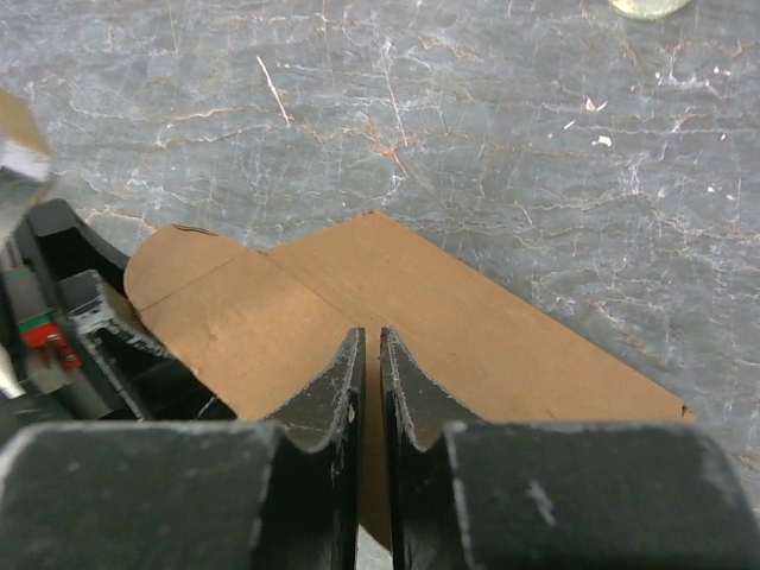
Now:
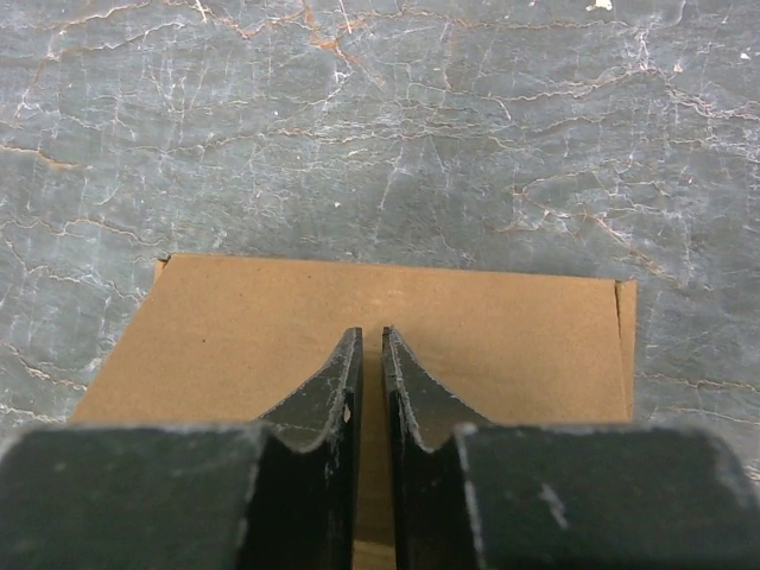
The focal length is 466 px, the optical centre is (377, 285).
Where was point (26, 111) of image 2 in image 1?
[135, 186]
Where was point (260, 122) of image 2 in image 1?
[330, 210]
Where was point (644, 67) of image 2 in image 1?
[635, 191]
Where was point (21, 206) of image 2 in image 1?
hidden
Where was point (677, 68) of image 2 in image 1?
[660, 194]
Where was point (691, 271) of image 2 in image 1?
[670, 352]
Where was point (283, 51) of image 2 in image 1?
[351, 155]
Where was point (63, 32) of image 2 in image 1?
[170, 126]
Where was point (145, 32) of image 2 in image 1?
[238, 131]
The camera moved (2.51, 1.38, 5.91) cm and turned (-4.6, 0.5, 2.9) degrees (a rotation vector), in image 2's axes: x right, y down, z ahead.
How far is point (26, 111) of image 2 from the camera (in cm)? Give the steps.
Match in image 1: (135, 186)
Lens distortion: small
With the camera's turn undone = (135, 186) rotated by (4.6, -0.5, -2.9) degrees = (119, 158)
Disparity in x = 119 - 26 = 93 px
Pixels from centre = 119 - 377 = -258 px
Depth = (focal length × move right - pixels from centre × move ahead) / disparity = (466 × 2.51 - (-258) × 5.91) / 93 = (1169.66 - (-1524.78)) / 93 = 2694.44 / 93 = 29.0 cm
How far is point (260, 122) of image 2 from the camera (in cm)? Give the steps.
Match in image 1: (330, 210)
Lens distortion: small
With the camera's turn undone = (330, 210) rotated by (4.6, -0.5, -2.9) degrees = (320, 174)
Disparity in x = 320 - 260 = 60 px
Pixels from centre = 320 - 377 = -57 px
Depth = (focal length × move right - pixels from centre × move ahead) / disparity = (466 × 2.51 - (-57) × 5.91) / 60 = (1169.66 - (-336.87)) / 60 = 1506.53 / 60 = 25.1 cm
